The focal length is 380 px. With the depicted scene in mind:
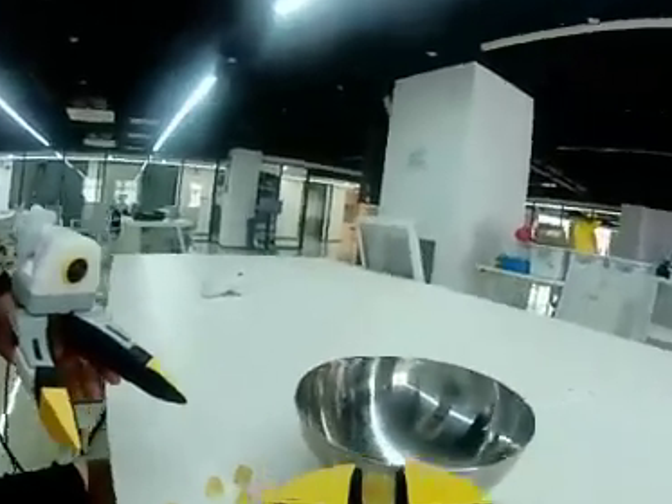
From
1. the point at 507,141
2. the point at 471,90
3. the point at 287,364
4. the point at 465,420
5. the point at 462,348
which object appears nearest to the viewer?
the point at 465,420

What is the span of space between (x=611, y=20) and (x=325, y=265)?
108.97 inches

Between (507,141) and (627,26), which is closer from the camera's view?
(627,26)

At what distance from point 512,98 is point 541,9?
3.856ft

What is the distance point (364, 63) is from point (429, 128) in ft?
3.539

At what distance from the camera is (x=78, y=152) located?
576.7cm

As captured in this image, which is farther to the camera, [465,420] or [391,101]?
[391,101]

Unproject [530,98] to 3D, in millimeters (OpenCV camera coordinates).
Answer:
(1994, -1691, 3419)

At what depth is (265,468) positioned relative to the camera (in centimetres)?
29.8

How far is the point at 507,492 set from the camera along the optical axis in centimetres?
26.8

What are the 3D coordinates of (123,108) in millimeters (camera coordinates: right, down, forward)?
(-3527, -2393, 5236)

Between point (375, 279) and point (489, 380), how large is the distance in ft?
3.900

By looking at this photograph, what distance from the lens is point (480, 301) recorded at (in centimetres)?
122.6

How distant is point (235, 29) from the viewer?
10.298 ft

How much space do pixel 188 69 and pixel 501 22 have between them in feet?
11.435

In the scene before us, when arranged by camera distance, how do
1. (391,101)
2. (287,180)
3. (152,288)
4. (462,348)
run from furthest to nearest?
(287,180) > (391,101) > (152,288) > (462,348)

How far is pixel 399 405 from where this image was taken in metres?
0.332

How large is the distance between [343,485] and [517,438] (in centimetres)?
22.8

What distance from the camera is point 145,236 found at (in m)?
5.408

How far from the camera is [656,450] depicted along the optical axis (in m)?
0.290

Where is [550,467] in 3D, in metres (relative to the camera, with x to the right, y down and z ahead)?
(0.217, 0.221, 0.300)

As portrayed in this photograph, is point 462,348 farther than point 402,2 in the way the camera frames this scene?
No

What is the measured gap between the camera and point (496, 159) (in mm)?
3169
